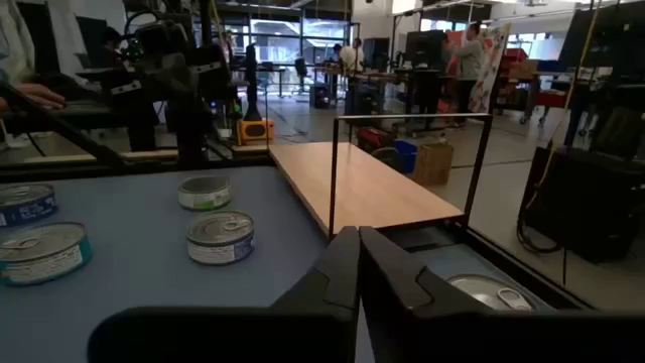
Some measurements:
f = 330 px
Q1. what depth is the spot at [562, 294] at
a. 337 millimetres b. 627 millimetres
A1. a

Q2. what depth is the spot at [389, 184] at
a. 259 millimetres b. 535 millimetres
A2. b

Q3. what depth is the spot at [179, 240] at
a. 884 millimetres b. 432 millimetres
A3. b

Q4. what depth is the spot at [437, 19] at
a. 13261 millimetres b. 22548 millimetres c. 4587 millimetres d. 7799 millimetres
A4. c

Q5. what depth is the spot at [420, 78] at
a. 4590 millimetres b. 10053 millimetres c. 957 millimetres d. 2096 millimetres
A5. a

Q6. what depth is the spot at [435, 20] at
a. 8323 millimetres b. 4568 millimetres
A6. b

